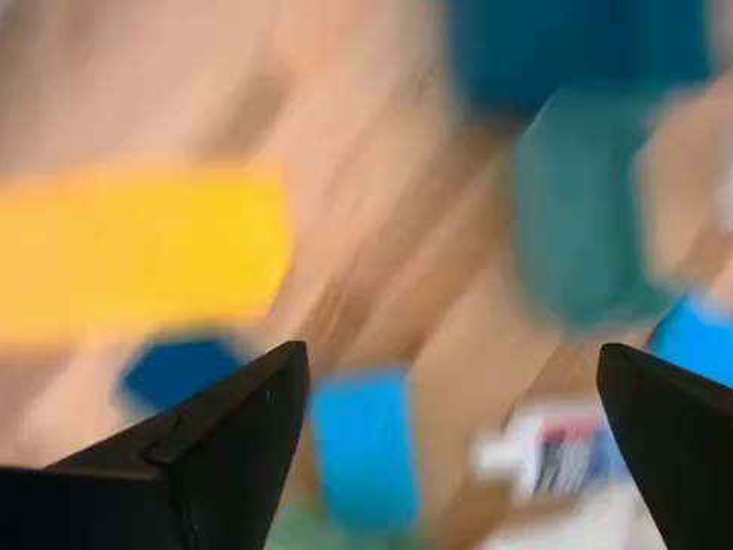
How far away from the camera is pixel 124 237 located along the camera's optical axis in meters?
0.307

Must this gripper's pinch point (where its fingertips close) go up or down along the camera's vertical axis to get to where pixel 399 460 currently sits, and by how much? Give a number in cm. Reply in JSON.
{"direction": "down", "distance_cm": 10.7}

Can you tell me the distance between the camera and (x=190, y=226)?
319mm

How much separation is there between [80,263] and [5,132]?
0.083 m

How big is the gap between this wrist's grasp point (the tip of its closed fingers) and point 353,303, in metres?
0.234

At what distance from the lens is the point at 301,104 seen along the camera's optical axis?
0.327 m

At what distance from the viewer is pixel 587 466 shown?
341mm

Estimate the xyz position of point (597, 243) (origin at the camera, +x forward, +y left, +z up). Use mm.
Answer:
(366, -178, 24)

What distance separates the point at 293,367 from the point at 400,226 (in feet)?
0.838

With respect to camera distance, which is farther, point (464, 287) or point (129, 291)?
point (464, 287)

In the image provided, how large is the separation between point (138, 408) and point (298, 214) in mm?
157

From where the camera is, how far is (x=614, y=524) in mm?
324

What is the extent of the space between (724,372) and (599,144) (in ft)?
0.714

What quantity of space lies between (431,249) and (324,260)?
0.246ft

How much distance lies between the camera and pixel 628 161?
0.355m

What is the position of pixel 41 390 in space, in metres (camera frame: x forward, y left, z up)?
(0.311, 0.191, -0.069)

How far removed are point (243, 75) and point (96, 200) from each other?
116mm

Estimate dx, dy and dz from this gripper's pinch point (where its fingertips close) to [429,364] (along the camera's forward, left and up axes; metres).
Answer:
(0.243, -0.025, -0.044)

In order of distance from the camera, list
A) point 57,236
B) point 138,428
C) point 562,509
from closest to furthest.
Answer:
point 138,428
point 57,236
point 562,509

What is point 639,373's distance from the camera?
85mm

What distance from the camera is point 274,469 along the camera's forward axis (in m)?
0.088

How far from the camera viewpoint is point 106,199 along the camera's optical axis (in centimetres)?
30.6

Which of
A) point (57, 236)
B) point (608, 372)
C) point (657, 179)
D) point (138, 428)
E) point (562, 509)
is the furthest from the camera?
point (657, 179)

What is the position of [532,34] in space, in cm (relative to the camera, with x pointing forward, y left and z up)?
(35.1, -12.1, 17.6)

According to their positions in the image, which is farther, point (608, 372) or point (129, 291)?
point (129, 291)

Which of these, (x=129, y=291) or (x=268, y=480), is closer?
(x=268, y=480)

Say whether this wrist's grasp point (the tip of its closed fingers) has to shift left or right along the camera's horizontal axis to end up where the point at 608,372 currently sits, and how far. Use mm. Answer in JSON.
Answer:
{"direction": "right", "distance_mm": 29}
